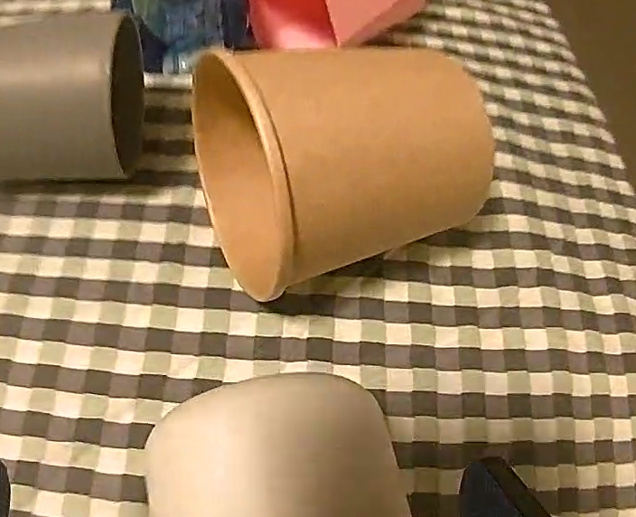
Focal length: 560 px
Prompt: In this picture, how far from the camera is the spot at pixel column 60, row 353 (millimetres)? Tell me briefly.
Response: Close to 188 mm.

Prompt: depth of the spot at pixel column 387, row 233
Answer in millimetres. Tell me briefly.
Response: Around 180 mm.

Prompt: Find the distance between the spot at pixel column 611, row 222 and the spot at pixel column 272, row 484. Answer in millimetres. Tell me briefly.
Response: Somewhere around 229 mm.

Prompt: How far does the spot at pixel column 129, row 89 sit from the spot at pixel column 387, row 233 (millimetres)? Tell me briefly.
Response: About 132 mm, straight-line.

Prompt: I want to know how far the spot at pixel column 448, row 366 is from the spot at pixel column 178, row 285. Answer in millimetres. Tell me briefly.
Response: About 109 mm.

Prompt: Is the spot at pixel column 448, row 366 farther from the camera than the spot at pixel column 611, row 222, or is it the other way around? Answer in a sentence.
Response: That's the spot at pixel column 611, row 222.

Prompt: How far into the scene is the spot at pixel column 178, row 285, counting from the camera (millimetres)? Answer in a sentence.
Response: The depth is 210 mm.

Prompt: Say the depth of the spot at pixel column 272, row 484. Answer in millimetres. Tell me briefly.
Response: 114 mm from the camera.

